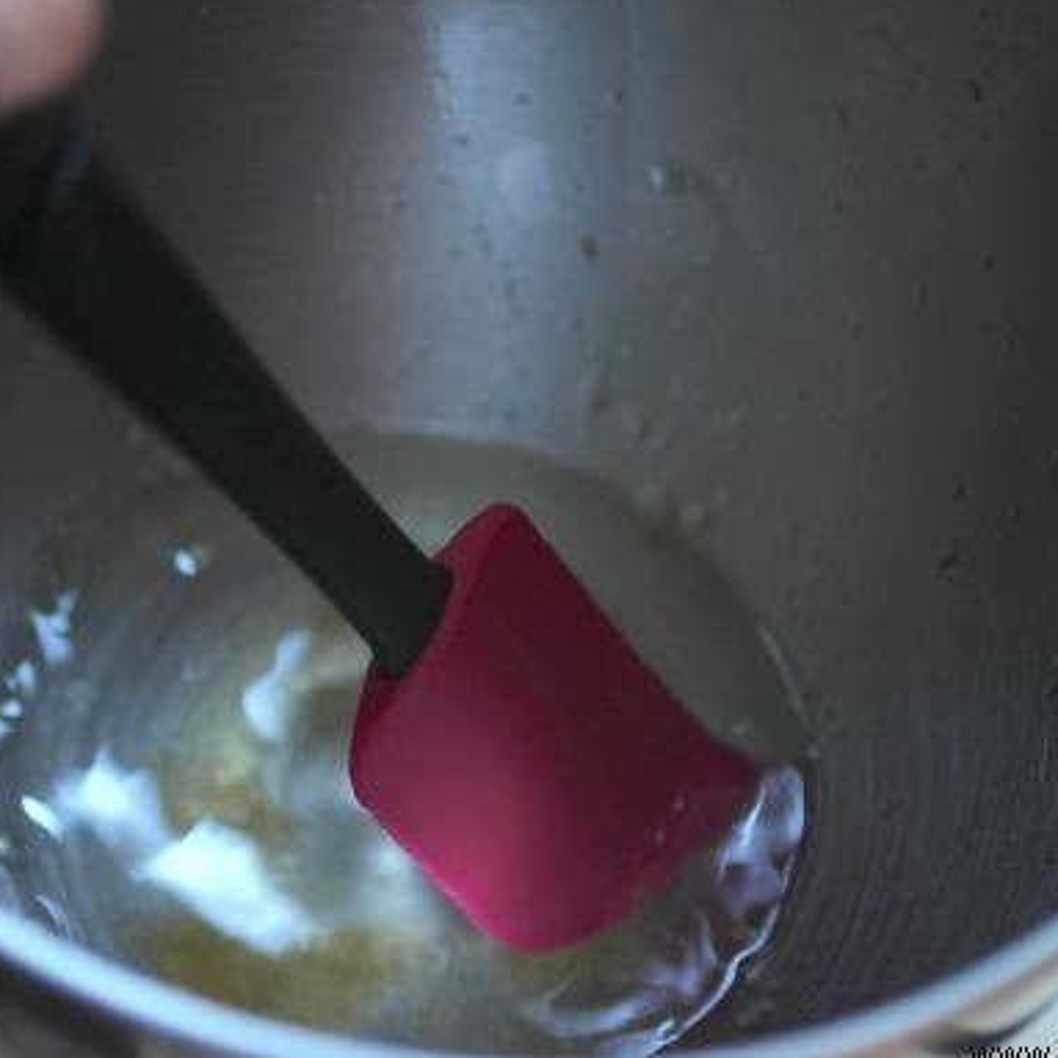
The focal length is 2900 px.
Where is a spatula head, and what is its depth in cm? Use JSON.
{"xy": [540, 749], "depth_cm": 51.5}
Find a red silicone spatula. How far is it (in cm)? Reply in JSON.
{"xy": [446, 636], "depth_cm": 50.6}
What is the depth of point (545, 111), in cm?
56.8
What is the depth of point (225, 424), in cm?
43.4
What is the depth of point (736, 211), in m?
0.557
